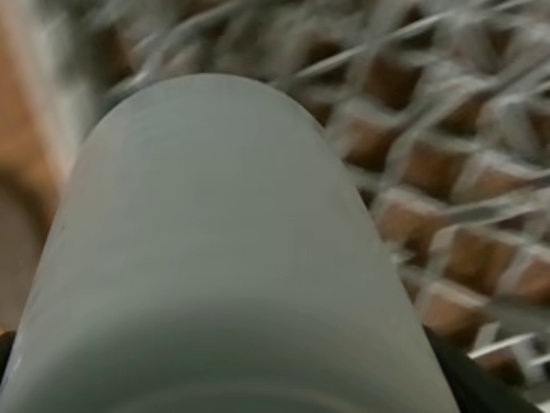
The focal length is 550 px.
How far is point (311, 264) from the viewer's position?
0.229 feet

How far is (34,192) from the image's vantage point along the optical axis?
0.325 m

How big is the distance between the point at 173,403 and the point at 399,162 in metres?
0.278

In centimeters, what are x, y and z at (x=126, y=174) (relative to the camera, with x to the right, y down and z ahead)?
(-2.5, -0.5, 9.0)

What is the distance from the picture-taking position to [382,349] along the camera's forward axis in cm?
6.4

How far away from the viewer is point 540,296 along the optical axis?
318mm

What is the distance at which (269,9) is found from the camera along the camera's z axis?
1.051 feet

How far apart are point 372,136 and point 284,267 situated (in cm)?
26.3

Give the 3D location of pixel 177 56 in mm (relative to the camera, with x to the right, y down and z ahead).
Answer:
(-58, -88, 317)

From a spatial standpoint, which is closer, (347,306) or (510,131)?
(347,306)

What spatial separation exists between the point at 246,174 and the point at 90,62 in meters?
0.255

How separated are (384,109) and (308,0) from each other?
7.7cm

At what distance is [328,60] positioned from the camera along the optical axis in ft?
1.043

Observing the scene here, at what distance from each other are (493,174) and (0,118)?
0.295 meters

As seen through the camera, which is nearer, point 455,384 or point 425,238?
point 455,384

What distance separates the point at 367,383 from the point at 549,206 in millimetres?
290

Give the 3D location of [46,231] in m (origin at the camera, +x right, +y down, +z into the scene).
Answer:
(-0.139, 0.016, 0.321)

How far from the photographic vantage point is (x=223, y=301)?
6.1cm

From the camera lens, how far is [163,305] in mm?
61

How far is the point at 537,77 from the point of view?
320 millimetres

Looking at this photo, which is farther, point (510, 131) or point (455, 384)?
point (510, 131)
